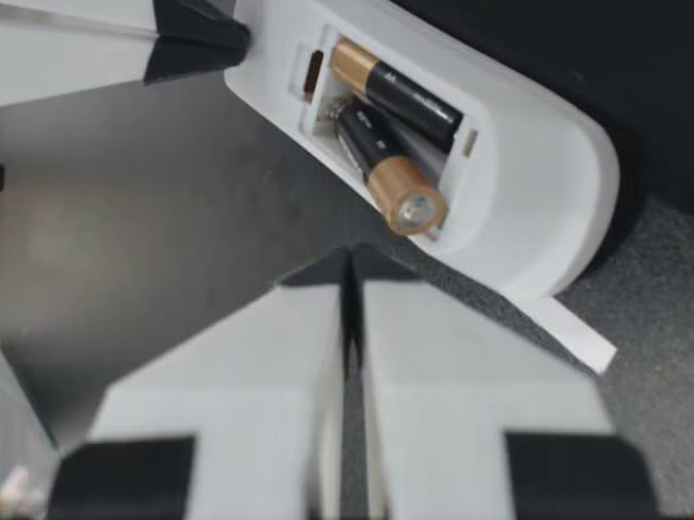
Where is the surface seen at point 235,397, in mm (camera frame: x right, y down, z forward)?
(-10, 12, 67)

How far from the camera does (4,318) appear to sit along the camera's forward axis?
1.867ft

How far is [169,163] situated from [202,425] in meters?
0.29

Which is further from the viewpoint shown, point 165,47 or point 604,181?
point 165,47

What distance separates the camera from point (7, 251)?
542mm

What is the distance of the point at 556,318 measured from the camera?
0.645 feet

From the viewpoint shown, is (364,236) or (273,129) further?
(273,129)

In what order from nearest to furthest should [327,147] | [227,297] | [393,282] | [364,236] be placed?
[393,282] → [327,147] → [364,236] → [227,297]

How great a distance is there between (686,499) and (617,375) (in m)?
0.03

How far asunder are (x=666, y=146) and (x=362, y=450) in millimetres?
144

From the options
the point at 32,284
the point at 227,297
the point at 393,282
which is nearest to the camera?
the point at 393,282

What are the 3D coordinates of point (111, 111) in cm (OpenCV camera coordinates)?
(-11.6, -7.3, 38.4)

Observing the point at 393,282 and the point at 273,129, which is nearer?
the point at 393,282

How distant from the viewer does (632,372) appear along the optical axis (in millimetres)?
182

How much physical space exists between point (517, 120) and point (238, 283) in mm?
166

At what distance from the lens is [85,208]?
42.6 cm

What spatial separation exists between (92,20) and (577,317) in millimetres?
147

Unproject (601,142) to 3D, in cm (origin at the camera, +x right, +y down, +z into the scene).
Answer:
(5.5, -2.5, 17.0)

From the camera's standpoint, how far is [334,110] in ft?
0.74

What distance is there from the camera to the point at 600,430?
63mm

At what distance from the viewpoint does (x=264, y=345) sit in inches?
3.12

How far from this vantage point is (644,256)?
176mm
